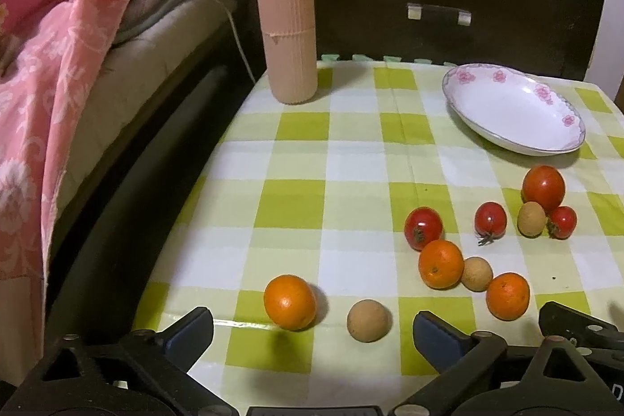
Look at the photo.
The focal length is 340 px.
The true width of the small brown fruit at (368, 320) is 3 centimetres.
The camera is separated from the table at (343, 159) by 32 centimetres.
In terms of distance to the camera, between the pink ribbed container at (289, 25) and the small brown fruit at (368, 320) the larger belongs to the pink ribbed container.
